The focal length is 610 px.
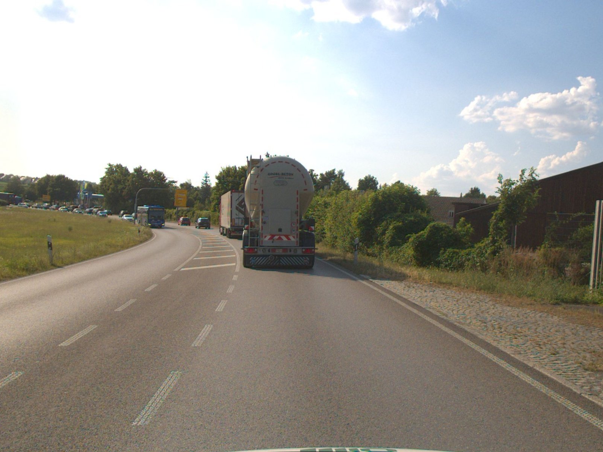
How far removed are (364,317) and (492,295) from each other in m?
5.70

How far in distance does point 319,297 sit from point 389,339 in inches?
192

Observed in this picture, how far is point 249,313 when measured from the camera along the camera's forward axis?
1038cm

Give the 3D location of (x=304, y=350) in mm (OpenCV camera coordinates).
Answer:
(42, 1468, 7559)

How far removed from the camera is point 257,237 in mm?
20709

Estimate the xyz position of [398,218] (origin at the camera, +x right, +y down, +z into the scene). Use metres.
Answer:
(4.57, -0.34, 28.56)

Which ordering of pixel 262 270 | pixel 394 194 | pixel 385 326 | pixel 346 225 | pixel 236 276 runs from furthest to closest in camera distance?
pixel 346 225
pixel 394 194
pixel 262 270
pixel 236 276
pixel 385 326

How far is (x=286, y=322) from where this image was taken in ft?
31.4

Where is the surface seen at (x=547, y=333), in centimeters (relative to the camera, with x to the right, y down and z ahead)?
(381, 158, 936)

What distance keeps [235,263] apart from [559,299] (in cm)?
1228

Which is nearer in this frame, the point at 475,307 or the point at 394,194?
the point at 475,307

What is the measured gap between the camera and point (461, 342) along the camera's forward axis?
8.21 metres

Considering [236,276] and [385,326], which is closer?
[385,326]

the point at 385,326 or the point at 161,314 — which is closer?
the point at 385,326

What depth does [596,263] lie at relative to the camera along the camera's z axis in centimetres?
1593

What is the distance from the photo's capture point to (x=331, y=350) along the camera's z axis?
293 inches

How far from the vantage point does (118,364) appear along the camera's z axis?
663cm

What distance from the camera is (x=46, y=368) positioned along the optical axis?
637 centimetres

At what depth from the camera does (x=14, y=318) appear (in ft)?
32.4

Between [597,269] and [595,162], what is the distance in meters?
34.7

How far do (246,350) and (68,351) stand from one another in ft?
6.91

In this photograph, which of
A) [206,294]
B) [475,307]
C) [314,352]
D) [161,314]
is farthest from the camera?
[206,294]

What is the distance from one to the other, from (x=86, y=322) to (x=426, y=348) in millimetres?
5125
